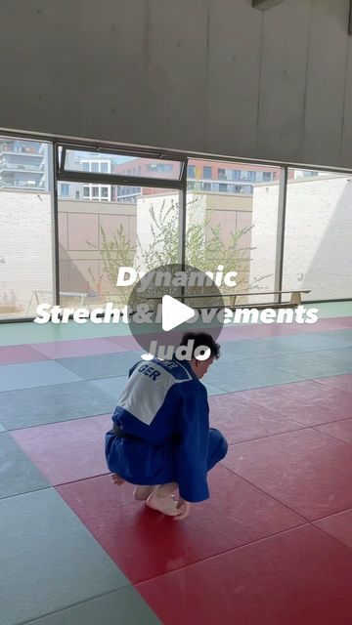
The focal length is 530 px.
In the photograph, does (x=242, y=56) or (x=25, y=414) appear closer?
(x=25, y=414)

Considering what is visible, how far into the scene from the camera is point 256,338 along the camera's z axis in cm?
686

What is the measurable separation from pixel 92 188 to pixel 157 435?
5938 mm

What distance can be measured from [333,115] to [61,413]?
296 inches

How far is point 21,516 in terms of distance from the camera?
2547 mm

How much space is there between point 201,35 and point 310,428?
6197 millimetres

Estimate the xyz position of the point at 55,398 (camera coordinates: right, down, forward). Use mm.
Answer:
(-967, 693, 4262)

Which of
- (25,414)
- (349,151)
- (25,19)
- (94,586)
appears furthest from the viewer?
(349,151)

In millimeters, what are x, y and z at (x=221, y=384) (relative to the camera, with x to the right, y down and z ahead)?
(409, 646, 4781)

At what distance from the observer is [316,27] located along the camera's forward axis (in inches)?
343

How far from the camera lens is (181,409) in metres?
2.31

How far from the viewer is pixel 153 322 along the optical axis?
7.69m

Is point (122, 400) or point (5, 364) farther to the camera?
point (5, 364)

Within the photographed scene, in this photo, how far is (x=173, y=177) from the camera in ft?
26.8

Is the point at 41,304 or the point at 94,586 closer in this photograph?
the point at 94,586

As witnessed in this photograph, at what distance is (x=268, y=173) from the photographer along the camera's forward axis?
9430 millimetres

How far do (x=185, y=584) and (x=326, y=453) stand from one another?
5.14 feet

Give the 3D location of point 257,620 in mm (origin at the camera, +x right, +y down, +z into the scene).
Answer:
(293, 1106, 1907)

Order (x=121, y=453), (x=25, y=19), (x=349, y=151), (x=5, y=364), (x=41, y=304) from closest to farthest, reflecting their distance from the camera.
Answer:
(x=121, y=453) < (x=5, y=364) < (x=25, y=19) < (x=41, y=304) < (x=349, y=151)

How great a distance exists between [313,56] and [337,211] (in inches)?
123

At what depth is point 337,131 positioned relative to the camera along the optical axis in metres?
9.20

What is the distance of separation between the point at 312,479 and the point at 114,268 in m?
5.88

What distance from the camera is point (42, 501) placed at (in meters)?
2.69
